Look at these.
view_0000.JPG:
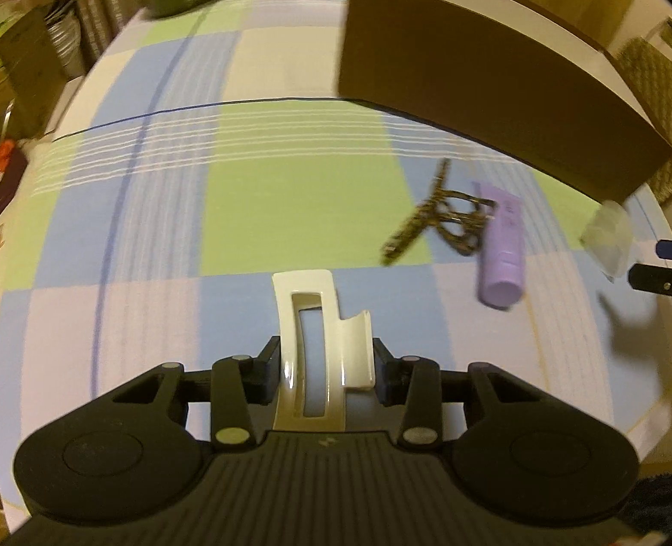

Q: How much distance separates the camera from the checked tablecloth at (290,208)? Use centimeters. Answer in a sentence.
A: I'd estimate 22.0 centimeters.
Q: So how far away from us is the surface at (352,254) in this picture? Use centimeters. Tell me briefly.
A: About 21.0 centimeters from the camera.
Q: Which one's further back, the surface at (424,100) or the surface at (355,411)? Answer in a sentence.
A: The surface at (424,100) sits farther back.
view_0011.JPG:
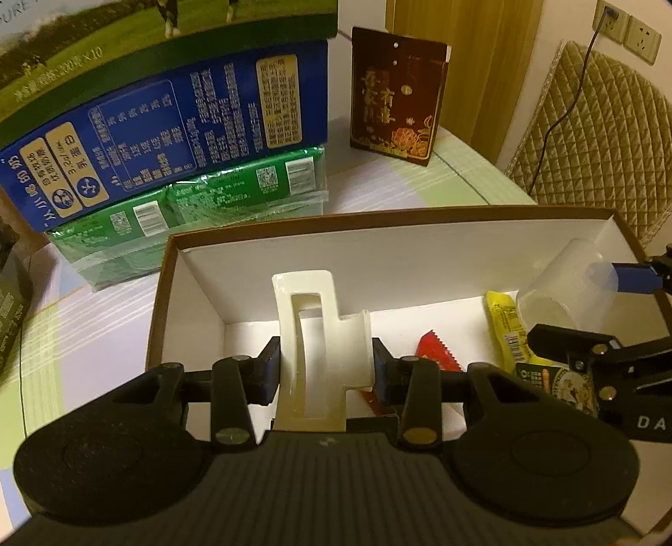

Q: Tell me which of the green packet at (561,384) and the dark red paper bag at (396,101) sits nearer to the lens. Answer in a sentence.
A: The green packet is nearer the lens.
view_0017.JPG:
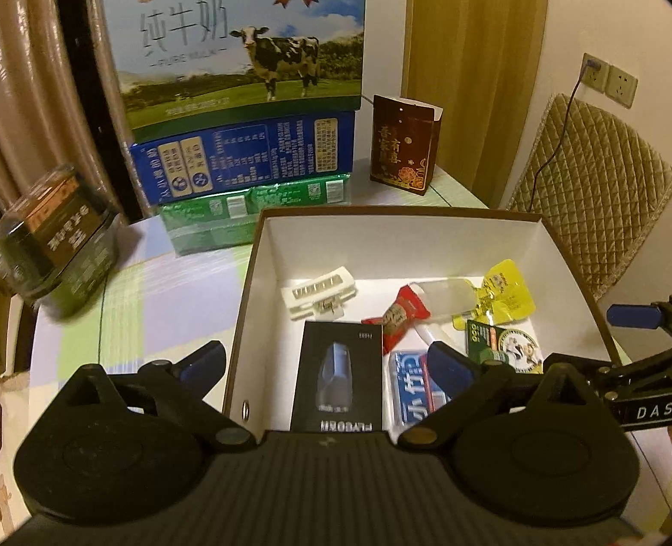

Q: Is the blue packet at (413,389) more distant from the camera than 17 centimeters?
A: Yes.
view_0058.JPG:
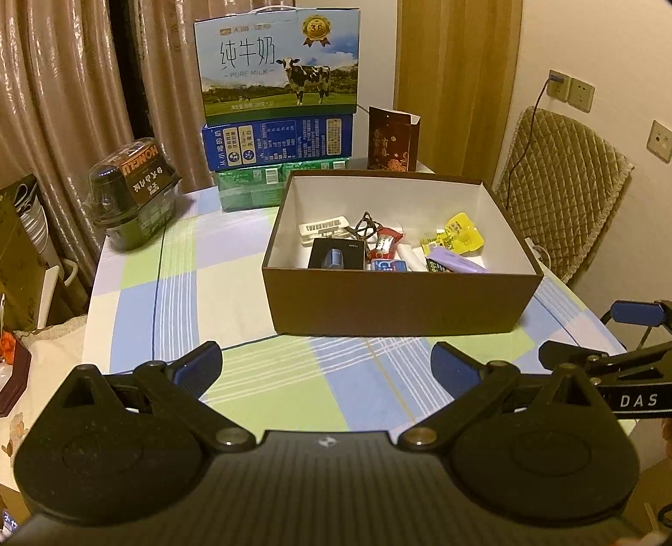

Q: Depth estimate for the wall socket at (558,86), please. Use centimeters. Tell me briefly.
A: About 70.7 centimeters from the camera.
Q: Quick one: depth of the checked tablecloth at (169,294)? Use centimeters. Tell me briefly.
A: Estimated at 48.3 centimeters.
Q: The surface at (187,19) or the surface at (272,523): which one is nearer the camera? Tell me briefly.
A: Looks like the surface at (272,523).
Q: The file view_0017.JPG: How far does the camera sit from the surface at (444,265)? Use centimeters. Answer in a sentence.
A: Its depth is about 40.7 centimeters.
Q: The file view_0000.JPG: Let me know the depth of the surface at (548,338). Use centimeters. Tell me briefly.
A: Roughly 19.8 centimeters from the viewpoint.
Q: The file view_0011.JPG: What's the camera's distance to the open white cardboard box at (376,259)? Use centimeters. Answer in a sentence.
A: The camera is 21.1 centimeters from the open white cardboard box at (376,259).
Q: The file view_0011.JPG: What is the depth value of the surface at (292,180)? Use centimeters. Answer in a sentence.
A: It's roughly 25.8 centimeters from the lens.
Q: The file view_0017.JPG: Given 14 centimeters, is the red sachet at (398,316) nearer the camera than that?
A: No.
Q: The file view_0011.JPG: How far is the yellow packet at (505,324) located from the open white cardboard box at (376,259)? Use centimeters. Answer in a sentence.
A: The distance is about 14.3 centimeters.
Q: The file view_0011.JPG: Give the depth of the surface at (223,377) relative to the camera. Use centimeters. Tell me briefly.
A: 8.5 centimeters from the camera.
